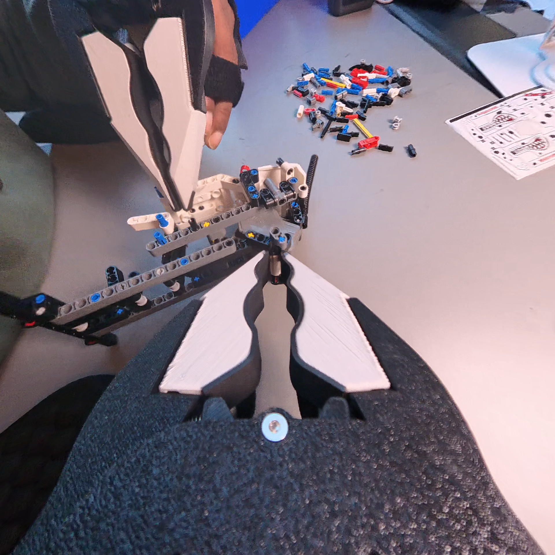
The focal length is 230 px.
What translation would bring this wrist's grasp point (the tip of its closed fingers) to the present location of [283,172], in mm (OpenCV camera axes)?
(5, -65, 23)

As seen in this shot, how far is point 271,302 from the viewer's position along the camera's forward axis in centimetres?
20.3

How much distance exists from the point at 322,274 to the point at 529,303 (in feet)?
0.52

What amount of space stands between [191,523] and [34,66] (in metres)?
0.44

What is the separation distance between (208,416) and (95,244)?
10.71 inches

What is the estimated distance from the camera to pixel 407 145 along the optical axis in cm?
26.7

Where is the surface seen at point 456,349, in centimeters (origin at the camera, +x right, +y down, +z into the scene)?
(13.3, 5.4, 17.3)

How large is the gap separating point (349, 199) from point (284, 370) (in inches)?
7.07

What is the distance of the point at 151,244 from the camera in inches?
6.46

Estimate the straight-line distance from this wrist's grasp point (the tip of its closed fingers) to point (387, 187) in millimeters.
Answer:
167

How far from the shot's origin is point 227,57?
168 mm

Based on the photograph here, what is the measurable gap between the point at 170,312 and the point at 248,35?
521 mm

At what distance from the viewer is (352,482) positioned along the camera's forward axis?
0.144 feet

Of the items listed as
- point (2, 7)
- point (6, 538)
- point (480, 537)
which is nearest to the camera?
point (480, 537)

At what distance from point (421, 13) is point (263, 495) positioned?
64.9 centimetres

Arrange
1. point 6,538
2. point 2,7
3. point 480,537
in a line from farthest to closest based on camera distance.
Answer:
1. point 2,7
2. point 6,538
3. point 480,537

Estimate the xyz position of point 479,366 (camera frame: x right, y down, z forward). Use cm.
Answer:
(14.4, 6.4, 16.7)

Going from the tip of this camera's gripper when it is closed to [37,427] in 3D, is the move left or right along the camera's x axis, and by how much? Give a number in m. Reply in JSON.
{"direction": "left", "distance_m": 0.164}

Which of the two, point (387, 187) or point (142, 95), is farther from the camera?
point (387, 187)

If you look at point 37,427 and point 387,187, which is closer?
point 37,427

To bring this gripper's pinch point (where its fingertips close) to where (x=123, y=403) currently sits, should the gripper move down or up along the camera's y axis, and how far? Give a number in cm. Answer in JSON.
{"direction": "down", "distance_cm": 4.7}

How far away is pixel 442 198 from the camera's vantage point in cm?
23.1

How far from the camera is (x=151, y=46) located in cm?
13.1

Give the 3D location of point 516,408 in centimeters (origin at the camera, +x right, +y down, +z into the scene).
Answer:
(15.8, 8.7, 15.4)

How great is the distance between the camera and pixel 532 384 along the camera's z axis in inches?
6.26

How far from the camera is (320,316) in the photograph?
8.8 centimetres

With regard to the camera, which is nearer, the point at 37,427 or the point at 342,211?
the point at 37,427
